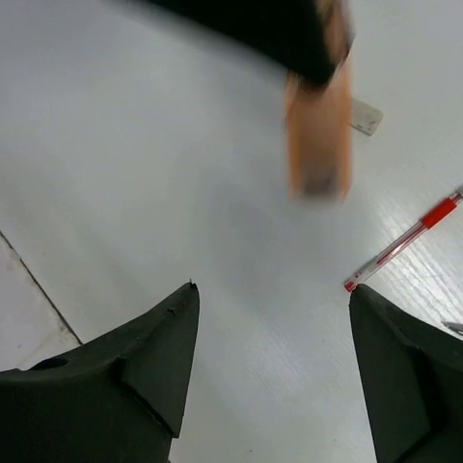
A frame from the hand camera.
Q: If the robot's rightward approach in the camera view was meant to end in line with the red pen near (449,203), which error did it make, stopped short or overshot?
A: stopped short
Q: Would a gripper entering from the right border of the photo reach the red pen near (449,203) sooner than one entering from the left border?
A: yes
